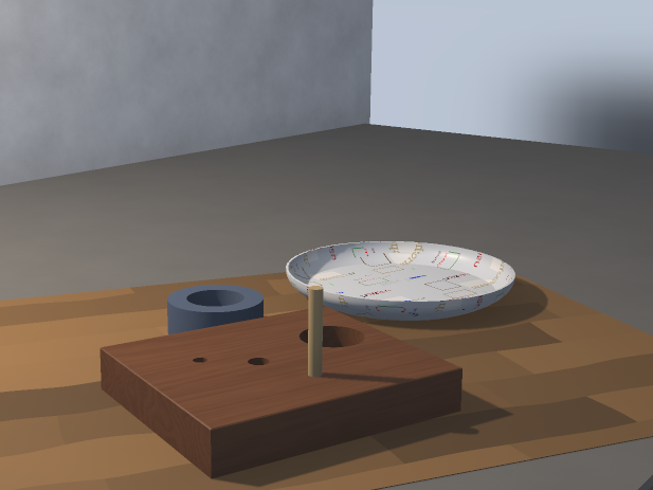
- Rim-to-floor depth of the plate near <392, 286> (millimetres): 13 mm
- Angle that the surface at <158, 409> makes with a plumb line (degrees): 0°
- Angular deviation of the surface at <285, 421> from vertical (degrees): 0°
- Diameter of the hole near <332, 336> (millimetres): 32 mm
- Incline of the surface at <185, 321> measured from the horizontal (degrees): 90°
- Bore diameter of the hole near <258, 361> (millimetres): 10 mm
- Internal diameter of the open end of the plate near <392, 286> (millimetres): 139 mm
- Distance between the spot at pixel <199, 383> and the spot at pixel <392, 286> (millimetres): 234 mm
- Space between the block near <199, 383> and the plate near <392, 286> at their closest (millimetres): 33 mm
